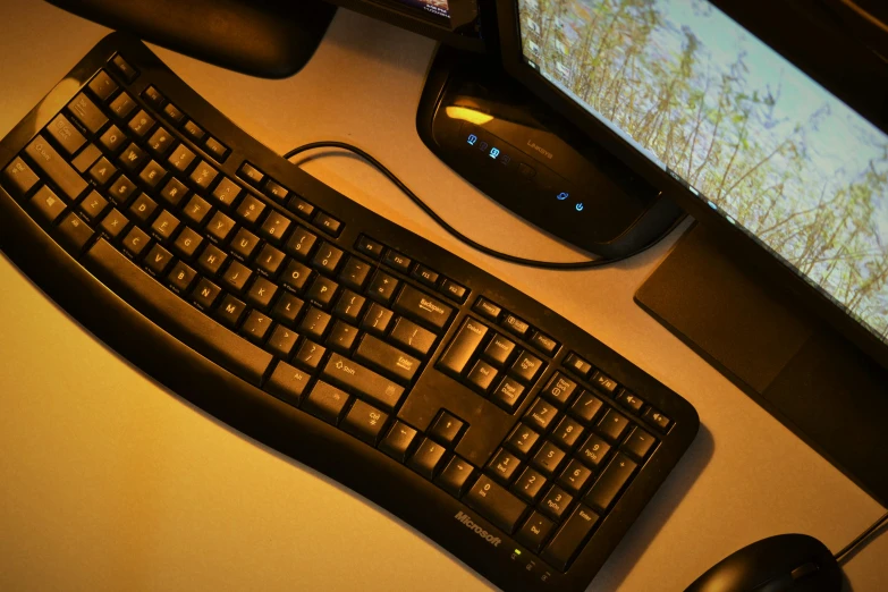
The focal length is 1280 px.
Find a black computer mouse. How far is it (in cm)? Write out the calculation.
Position in the image: (775, 568)
Edges: (687, 588), (836, 561)
Span in the image = √((836 - 687)² + (588 - 561)²) = 151 px
Physical span ≈ 8.6 cm
Depth = focal length · physical span / span in the image = 1280 · 8.6 / 151 = 72.9 cm
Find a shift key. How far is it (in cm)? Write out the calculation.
Position in the image: (363, 381)
Edges: (327, 363), (399, 400)
Span in the image = √((399 - 327)² + (400 - 363)²) = 81 px
Physical span ≈ 4.9 cm
Depth = focal length · physical span / span in the image = 1280 · 4.9 / 81 = 77.4 cm
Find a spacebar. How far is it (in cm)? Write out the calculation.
Position in the image: (177, 314)
Edges: (86, 253), (263, 373)
Span in the image = √((263 - 86)² + (373 - 253)²) = 214 px
Physical span ≈ 13.0 cm
Depth = focal length · physical span / span in the image = 1280 · 13.0 / 214 = 77.8 cm
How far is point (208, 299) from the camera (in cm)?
78.0
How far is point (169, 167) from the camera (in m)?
0.803
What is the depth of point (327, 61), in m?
0.858
